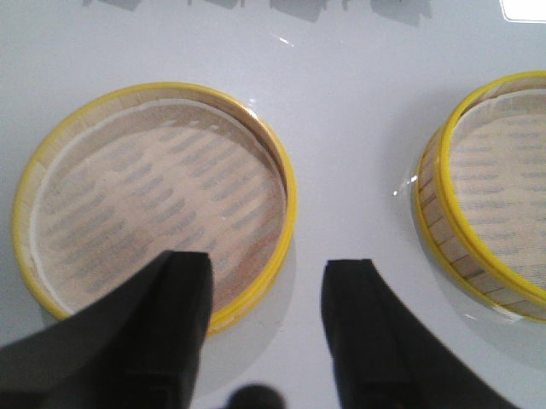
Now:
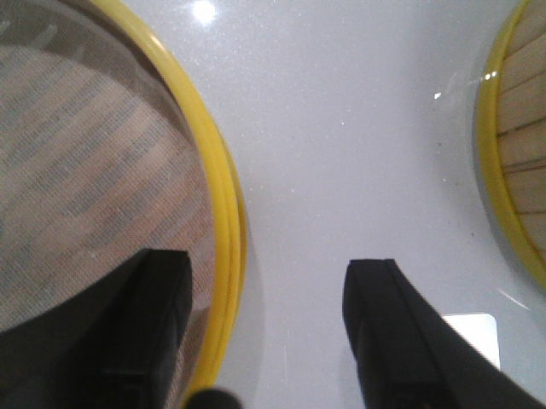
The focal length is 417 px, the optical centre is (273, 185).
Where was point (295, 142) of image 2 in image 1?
[320, 186]
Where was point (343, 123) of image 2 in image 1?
[344, 179]
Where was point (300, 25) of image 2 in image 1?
[325, 133]
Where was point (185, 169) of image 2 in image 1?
[270, 187]
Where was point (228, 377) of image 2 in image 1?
[279, 297]
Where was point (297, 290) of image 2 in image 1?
[317, 257]
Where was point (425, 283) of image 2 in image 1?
[384, 260]
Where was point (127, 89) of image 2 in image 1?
[247, 150]
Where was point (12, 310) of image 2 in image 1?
[182, 243]
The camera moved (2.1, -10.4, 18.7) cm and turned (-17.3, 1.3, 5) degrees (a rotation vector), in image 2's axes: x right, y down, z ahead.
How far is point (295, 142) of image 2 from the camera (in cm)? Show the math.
Same point in image 1: (320, 186)
Lens distortion: small
With the camera's turn undone = (320, 186) rotated by (17.3, -1.3, -5) degrees = (307, 53)
Shift in y = 53 - 142 = -89 px
Pixels from centre = 53 - 185 = -132 px
Depth = (focal length * move down - pixels from centre * move ahead) / shift = (417 * (-10.4) - (-132) * 18.7) / (-89) = (-4336.8 - (-2468.4)) / (-89) = -1868.4 / (-89) = 21.0 cm
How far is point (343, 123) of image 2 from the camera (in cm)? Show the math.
Same point in image 1: (344, 179)
Lens distortion: small
With the camera's turn undone = (344, 179) rotated by (17.3, -1.3, -5) degrees = (331, 43)
Shift in y = 43 - 123 = -80 px
Pixels from centre = 43 - 185 = -142 px
Depth = (focal length * move down - pixels from centre * move ahead) / shift = (417 * (-10.4) - (-142) * 18.7) / (-80) = (-4336.8 - (-2655.4)) / (-80) = -1681.4 / (-80) = 21.0 cm
